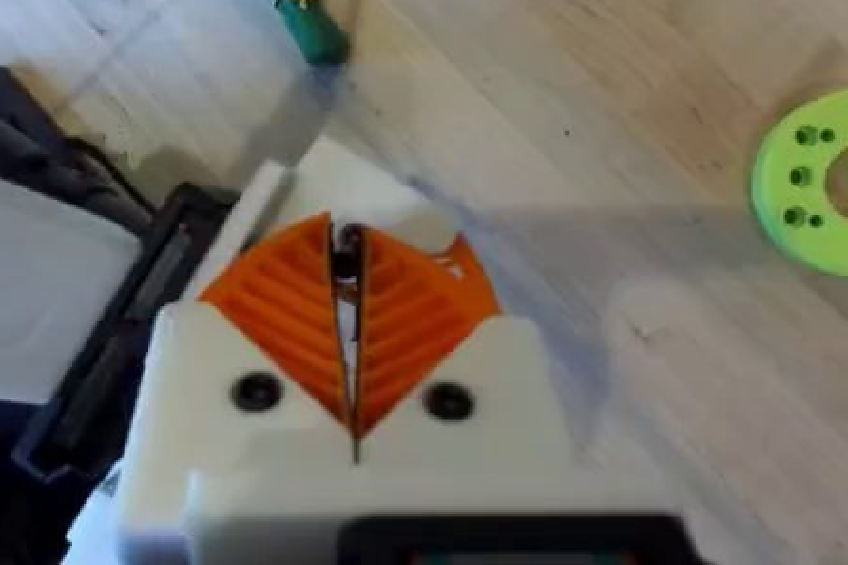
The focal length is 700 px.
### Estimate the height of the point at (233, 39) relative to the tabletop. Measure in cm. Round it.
0 centimetres

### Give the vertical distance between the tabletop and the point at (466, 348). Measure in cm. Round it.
26 centimetres

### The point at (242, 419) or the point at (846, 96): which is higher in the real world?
the point at (242, 419)

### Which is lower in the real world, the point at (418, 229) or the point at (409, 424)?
the point at (418, 229)

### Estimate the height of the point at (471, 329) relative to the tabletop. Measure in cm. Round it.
25 centimetres

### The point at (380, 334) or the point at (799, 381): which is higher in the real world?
the point at (380, 334)

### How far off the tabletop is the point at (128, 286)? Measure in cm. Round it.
20 centimetres

